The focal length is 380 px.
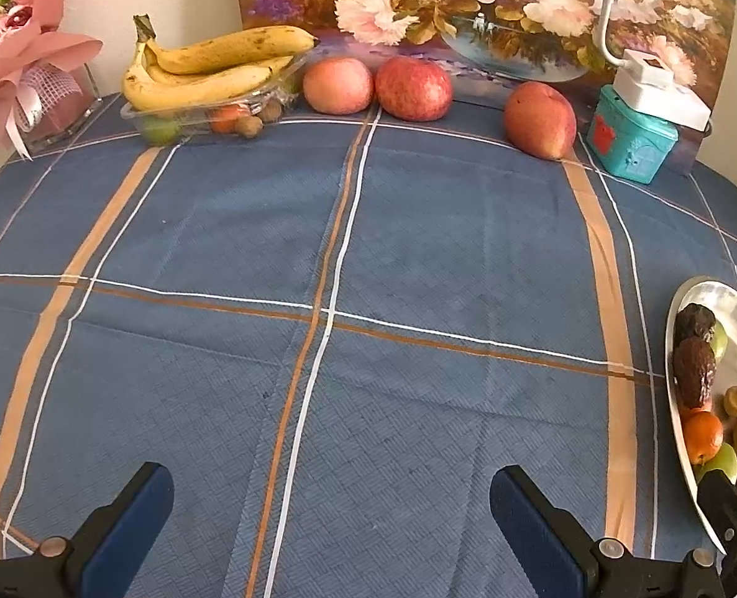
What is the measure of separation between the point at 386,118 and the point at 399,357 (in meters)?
0.261

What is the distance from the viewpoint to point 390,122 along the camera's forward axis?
0.351m

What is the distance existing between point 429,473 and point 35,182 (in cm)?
56.3

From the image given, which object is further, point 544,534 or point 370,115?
point 370,115

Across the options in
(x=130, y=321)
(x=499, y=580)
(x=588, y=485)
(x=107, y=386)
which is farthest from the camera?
(x=130, y=321)

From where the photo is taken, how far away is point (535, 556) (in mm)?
71

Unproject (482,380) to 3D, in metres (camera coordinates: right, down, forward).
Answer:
(0.067, 0.046, 0.211)

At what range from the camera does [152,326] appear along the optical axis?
0.227 m

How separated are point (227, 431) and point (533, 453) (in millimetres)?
174

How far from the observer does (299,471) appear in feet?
0.595

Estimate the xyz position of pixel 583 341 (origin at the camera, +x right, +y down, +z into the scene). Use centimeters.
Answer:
(14.5, 2.4, 22.6)

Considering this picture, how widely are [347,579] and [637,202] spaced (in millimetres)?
404

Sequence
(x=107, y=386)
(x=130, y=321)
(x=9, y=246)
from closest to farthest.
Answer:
1. (x=107, y=386)
2. (x=130, y=321)
3. (x=9, y=246)

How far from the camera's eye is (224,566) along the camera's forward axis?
5.89 inches

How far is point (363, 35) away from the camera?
348mm

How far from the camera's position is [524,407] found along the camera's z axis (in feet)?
0.665

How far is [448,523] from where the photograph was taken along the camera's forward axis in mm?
168

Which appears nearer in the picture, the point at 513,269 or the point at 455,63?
the point at 513,269

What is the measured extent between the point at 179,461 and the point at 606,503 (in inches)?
9.95

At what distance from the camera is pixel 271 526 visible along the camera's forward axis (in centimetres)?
16.4

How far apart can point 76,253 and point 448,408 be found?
1.079 ft

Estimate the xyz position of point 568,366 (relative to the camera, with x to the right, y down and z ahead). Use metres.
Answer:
(0.129, 0.038, 0.217)
